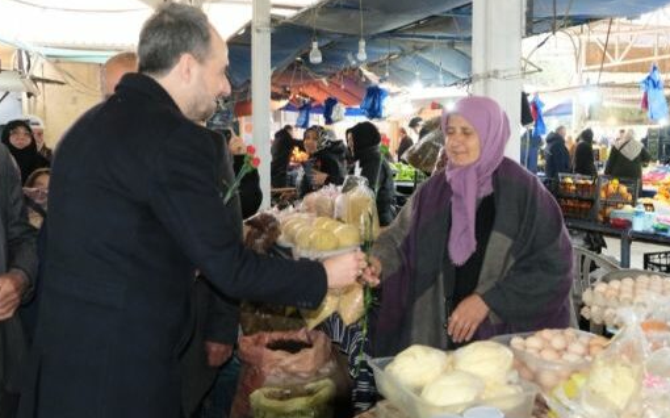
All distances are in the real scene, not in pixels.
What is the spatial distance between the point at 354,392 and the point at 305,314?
492 mm

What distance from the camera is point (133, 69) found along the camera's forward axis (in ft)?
10.9

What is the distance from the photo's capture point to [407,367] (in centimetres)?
197

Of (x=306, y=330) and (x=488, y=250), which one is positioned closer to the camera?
(x=488, y=250)

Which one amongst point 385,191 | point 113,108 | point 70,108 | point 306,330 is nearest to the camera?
point 113,108

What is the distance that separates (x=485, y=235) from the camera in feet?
9.30

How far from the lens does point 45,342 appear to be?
2.04 meters

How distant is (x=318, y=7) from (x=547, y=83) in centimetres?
1678

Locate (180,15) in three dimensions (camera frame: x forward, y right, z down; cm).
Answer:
(196, -44, -55)

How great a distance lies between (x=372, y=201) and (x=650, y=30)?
19.0 m

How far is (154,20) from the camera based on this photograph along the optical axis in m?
1.97

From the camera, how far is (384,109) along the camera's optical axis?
39.6 ft

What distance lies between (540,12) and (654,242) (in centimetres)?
243

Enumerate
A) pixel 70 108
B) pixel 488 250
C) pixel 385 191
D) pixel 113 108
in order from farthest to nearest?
pixel 70 108 > pixel 385 191 > pixel 488 250 > pixel 113 108

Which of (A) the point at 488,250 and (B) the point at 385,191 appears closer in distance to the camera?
(A) the point at 488,250

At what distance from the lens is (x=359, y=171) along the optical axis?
590cm

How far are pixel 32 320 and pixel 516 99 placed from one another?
2586 millimetres

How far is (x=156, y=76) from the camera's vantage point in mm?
1988

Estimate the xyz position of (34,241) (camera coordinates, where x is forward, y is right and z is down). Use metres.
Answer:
(2.73, -1.20, 0.13)

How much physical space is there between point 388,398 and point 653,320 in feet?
2.65

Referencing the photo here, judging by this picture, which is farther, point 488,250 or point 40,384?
point 488,250

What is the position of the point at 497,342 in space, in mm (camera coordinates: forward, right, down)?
(2154, 514, 422)

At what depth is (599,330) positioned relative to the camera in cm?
399
